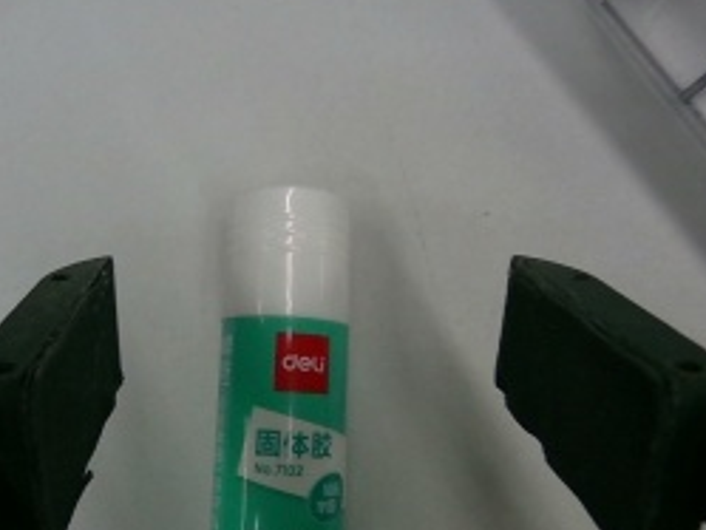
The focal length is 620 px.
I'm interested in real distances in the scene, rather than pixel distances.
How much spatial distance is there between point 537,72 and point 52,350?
13.0 cm

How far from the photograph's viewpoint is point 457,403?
0.136 m

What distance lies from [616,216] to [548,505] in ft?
0.211

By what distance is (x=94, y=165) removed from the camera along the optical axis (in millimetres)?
141

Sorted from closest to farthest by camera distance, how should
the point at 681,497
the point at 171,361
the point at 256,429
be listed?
the point at 681,497
the point at 256,429
the point at 171,361

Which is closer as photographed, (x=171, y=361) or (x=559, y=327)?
(x=559, y=327)

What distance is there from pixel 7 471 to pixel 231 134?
0.328 feet

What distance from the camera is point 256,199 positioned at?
0.389 ft

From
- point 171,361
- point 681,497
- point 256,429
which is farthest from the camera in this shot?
point 171,361

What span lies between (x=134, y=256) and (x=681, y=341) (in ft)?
0.349

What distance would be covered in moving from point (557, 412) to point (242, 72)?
10.6 centimetres

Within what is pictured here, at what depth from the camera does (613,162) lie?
15.1cm

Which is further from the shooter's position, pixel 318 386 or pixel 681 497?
pixel 318 386

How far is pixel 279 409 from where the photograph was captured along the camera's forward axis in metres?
0.108

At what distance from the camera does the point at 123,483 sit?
12.6 cm

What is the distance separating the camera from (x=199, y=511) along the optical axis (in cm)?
12.6

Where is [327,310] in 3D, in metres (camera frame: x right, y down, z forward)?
(-0.005, 0.008, 0.115)

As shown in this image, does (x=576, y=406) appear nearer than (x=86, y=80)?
Yes

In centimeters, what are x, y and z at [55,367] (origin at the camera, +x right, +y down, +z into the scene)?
(-3.5, 1.2, 6.7)

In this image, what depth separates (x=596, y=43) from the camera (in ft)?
0.516

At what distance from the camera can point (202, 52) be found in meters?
0.150

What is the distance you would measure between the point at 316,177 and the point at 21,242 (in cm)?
7.2

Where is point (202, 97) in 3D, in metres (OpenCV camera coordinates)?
(-0.037, -0.041, 0.147)
